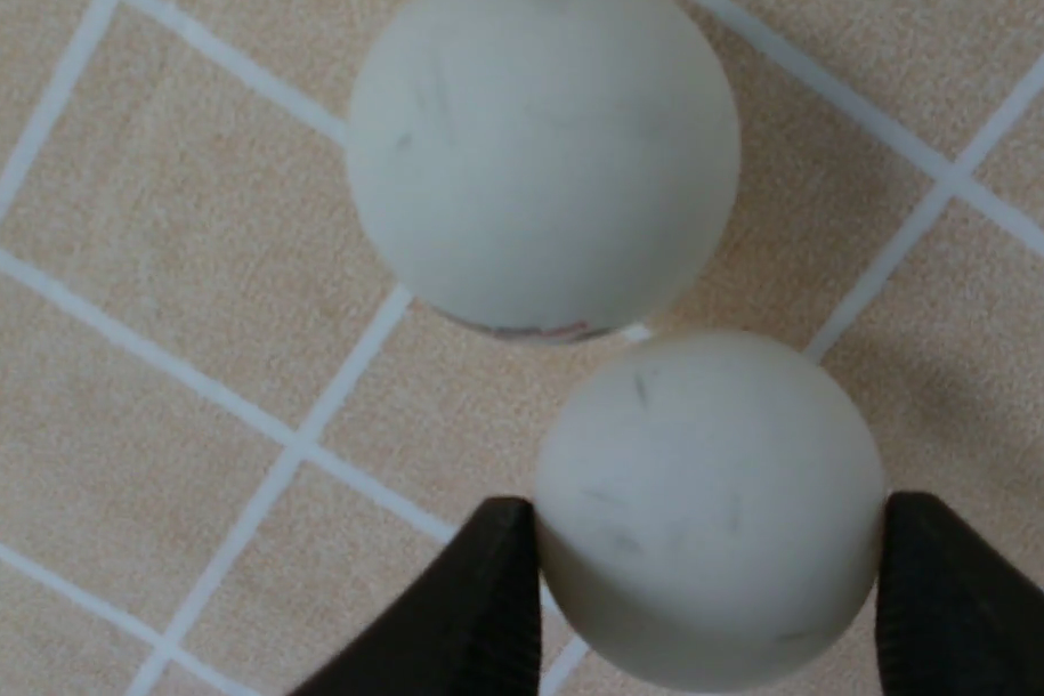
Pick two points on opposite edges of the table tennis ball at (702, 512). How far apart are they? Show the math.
Real size ≈ 3.4 cm
Opposite edges: (537, 512), (880, 512)
Size in the image = 880 - 537 = 343 px
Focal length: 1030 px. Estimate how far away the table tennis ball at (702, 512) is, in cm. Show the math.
Distance = focal length × real size / size in the image = 1030 × 3.4 / 343 = 10.2 cm
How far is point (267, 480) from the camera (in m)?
0.141
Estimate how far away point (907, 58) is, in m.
0.123
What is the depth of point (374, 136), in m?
0.093
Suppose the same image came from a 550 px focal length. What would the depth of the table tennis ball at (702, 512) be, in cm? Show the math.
Distance = focal length × real size / size in the image = 550 × 3.4 / 343 = 5.5 cm
